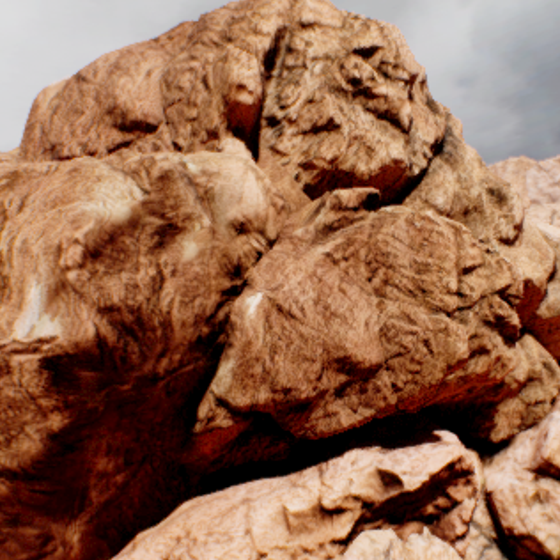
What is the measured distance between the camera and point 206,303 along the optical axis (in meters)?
21.7

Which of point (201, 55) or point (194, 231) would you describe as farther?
point (201, 55)

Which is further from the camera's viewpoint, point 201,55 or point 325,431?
point 201,55

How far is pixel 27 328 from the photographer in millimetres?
16399

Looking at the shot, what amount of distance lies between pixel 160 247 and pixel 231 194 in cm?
473

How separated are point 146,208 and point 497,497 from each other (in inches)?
782

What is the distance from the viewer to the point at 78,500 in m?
19.3

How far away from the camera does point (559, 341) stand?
28662 millimetres

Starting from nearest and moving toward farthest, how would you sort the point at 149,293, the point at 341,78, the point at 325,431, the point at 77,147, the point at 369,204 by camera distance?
the point at 149,293 < the point at 325,431 < the point at 369,204 < the point at 341,78 < the point at 77,147

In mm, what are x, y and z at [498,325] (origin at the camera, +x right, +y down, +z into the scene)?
(10031, 2046, 24625)

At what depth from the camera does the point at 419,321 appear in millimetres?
22139

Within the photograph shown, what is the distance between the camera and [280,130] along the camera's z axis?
28.1 m

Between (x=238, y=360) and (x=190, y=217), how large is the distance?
5627 mm

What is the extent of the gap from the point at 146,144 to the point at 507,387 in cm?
2157

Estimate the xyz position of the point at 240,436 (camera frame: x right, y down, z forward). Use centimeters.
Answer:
(-153, 662, 2447)

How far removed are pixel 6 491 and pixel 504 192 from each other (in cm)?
2334

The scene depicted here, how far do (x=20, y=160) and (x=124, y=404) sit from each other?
921cm

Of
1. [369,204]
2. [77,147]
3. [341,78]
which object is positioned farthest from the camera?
[77,147]

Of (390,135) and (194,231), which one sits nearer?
(194,231)

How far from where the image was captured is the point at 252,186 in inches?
973

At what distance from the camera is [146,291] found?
766 inches

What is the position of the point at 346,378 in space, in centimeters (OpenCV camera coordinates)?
(273, 389, 2234)

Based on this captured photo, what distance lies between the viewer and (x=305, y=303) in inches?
878
